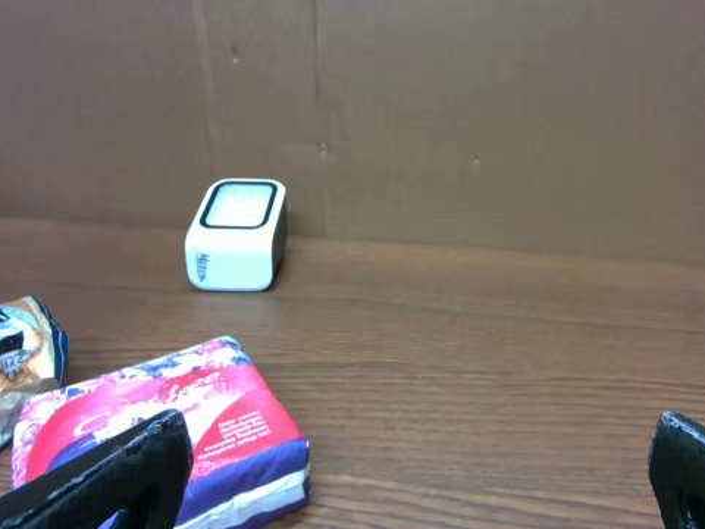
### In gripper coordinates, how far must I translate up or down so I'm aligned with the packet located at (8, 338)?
down: 10.3 cm

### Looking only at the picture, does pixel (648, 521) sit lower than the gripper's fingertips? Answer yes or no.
yes

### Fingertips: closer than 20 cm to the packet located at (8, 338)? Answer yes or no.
no

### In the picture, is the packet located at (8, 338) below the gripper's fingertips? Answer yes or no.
no

